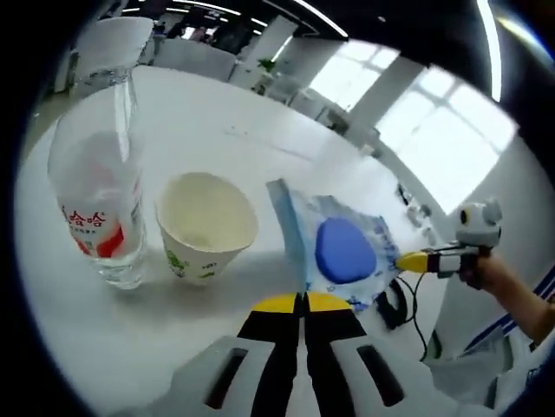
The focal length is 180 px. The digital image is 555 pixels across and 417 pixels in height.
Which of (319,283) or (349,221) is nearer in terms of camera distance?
(319,283)

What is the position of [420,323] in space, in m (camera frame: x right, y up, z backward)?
(0.276, -0.243, -0.284)

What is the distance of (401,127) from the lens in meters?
2.117

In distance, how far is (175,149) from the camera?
0.231 metres

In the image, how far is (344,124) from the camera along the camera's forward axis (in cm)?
257.5

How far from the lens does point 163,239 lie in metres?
0.092

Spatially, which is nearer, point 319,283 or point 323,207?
point 319,283

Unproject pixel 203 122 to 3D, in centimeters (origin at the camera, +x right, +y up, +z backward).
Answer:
(-20.2, 20.0, -32.9)

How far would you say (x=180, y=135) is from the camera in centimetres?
25.8

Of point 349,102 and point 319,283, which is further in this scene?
point 349,102

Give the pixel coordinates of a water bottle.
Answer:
(94, 204)

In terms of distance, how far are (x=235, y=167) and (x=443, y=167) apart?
2.463 m

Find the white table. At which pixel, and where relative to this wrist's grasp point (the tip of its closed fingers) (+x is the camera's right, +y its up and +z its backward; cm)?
[217, 130], offset (-16.3, 22.6, -21.1)

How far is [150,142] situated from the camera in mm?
205

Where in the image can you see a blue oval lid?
[342,248]

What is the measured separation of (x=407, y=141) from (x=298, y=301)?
2.726 metres

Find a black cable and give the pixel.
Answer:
(395, 302)

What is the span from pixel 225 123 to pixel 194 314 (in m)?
0.402

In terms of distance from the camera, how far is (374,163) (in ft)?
4.148

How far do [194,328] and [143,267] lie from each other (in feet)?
0.232

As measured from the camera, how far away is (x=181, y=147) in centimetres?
24.2

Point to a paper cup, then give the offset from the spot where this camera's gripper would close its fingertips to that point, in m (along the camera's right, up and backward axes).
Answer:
(206,224), offset (-0.075, 0.041, -0.022)
